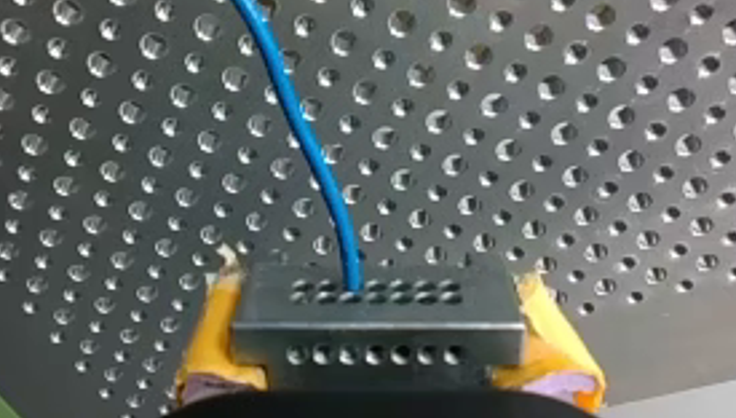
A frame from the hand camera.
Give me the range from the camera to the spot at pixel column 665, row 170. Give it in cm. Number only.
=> 30.2
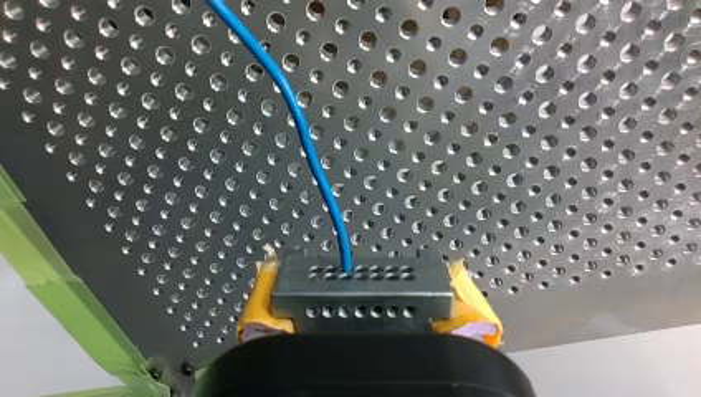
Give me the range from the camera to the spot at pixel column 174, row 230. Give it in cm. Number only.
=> 32.0
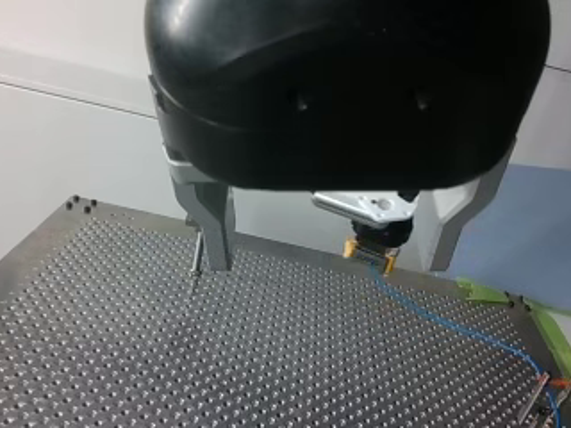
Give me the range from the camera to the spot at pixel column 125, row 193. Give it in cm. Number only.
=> 144.8
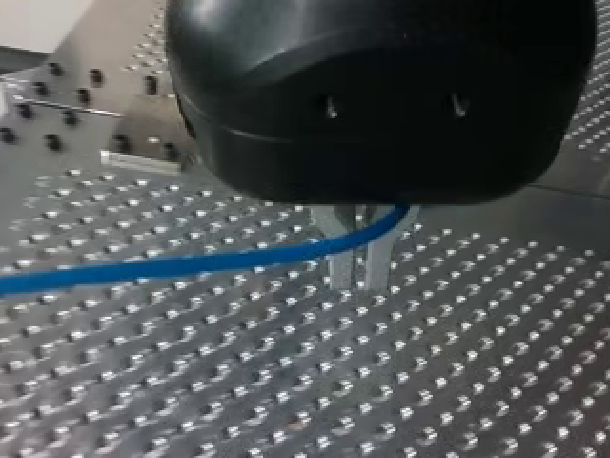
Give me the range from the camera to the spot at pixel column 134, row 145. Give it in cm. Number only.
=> 38.6
